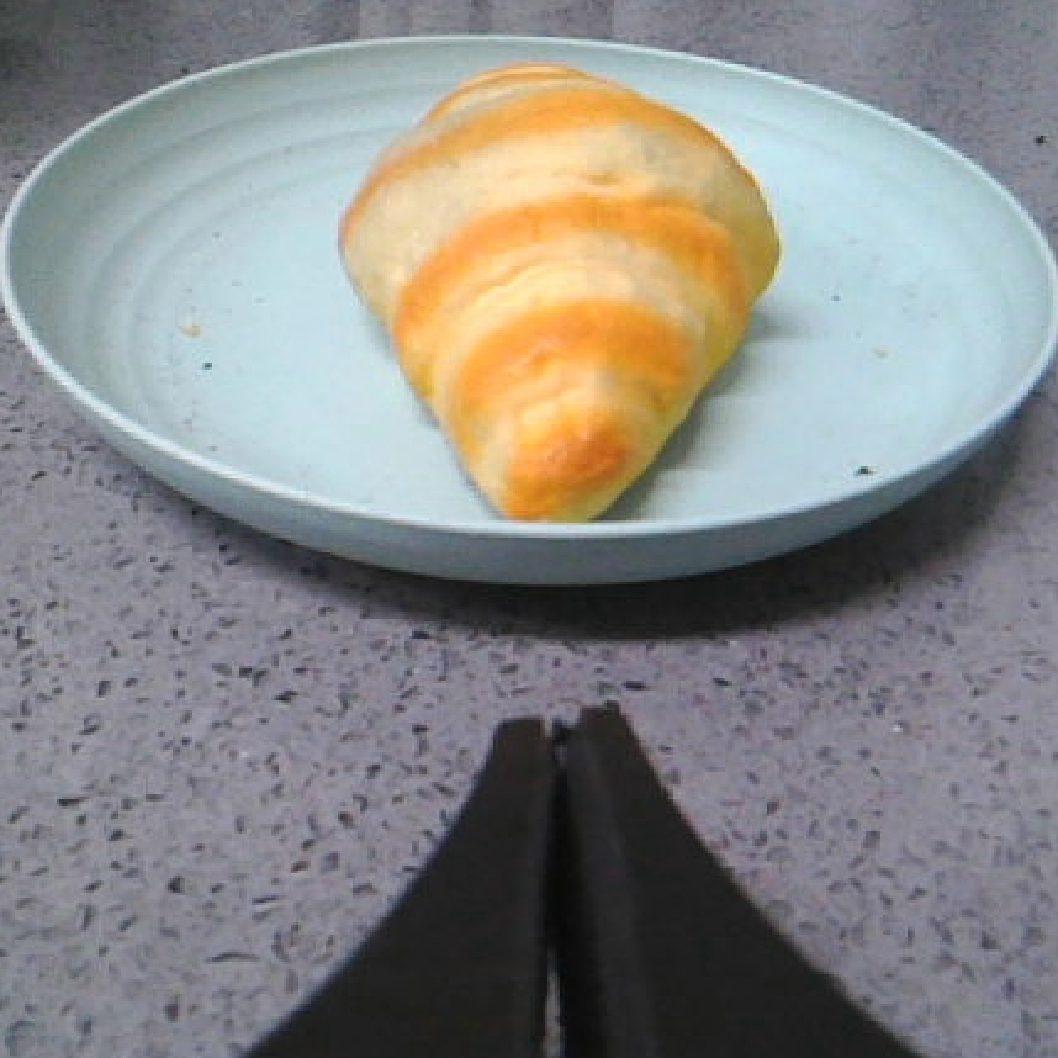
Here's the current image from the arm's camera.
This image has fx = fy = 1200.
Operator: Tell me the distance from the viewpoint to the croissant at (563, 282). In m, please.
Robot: 0.202 m
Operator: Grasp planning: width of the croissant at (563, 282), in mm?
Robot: 74 mm
